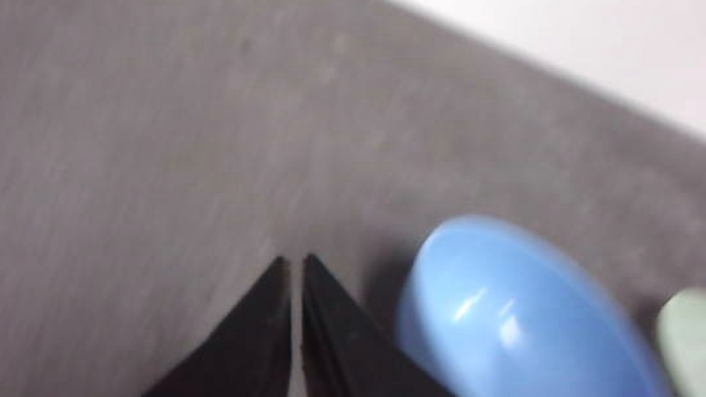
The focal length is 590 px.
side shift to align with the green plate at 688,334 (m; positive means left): -0.283
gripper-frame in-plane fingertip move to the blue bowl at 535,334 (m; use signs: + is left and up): -0.133, -0.155
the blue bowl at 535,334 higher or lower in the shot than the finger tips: lower
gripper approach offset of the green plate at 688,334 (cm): 24.8
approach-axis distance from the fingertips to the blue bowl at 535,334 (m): 0.170
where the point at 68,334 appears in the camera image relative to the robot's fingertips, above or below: below
